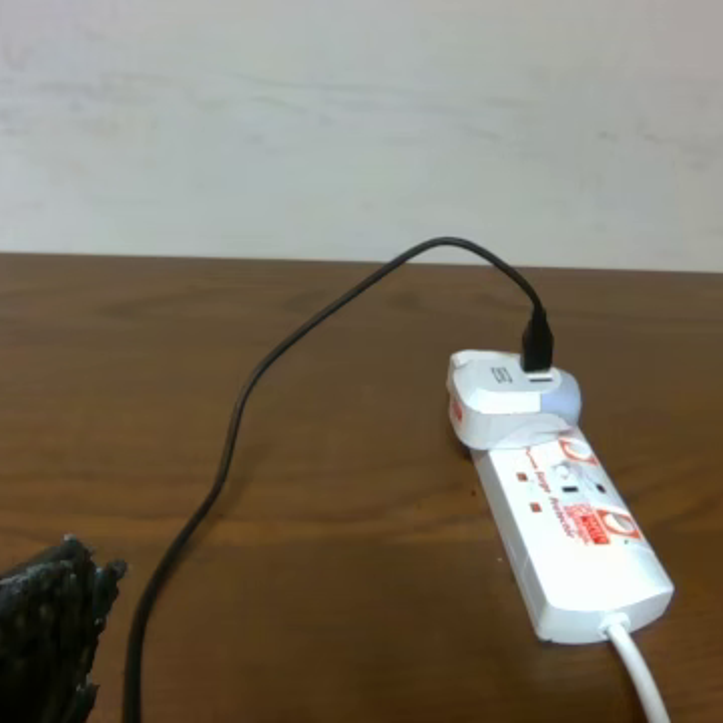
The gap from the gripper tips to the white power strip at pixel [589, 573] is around two hundred fifteen millimetres.
